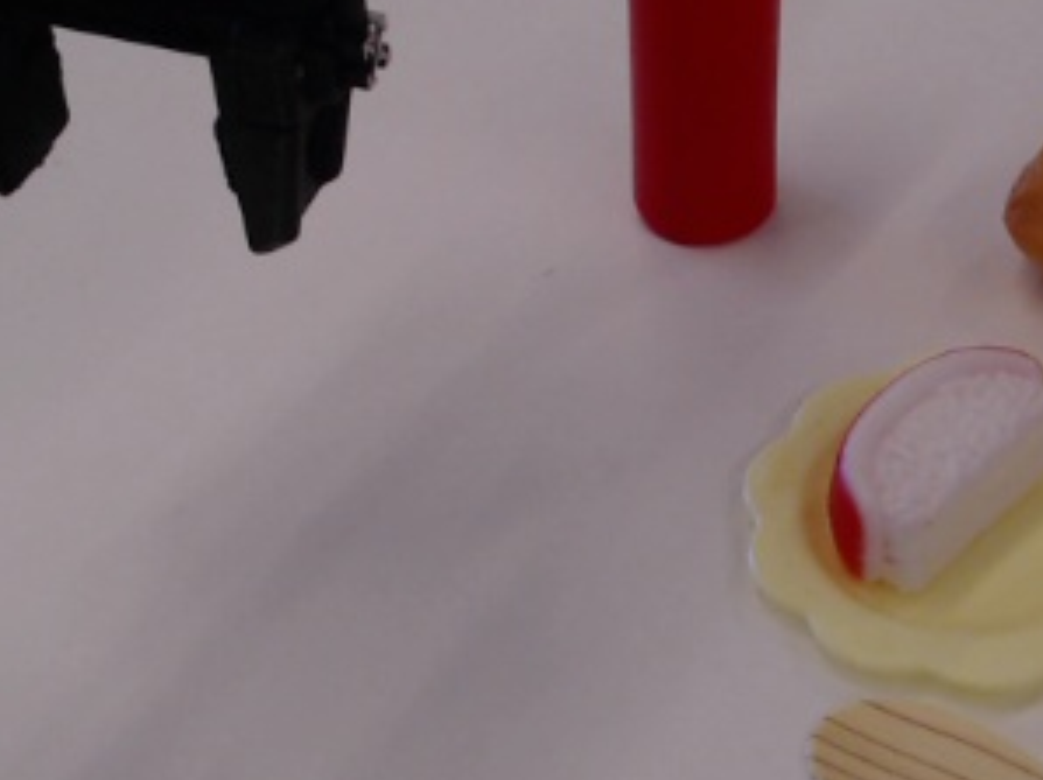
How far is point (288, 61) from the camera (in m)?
0.368
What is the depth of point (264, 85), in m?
0.371
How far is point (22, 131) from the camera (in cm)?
41.4
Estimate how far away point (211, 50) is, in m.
0.382
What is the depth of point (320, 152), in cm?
41.3
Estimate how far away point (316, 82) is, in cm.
38.1
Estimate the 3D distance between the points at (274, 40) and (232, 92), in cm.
1.4
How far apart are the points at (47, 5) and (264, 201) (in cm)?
5.1
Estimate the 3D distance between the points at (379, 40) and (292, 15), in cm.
1.6
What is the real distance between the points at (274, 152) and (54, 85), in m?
0.068
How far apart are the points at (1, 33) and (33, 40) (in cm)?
0.8
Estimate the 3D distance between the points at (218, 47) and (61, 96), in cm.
7.2
